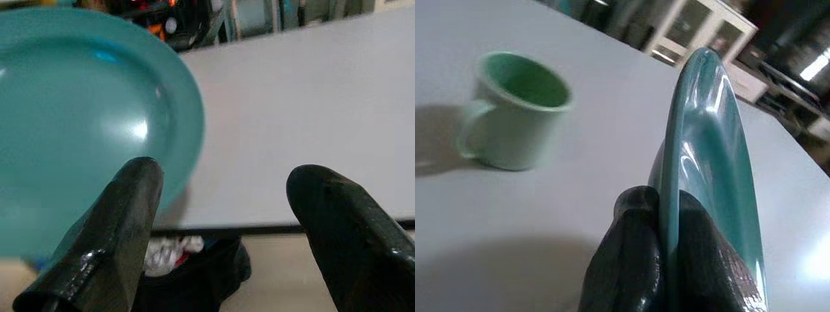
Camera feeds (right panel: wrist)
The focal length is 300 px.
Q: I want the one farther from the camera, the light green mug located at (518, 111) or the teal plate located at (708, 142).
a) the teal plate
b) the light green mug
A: b) the light green mug
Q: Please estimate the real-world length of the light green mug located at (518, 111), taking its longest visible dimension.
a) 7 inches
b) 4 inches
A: b) 4 inches
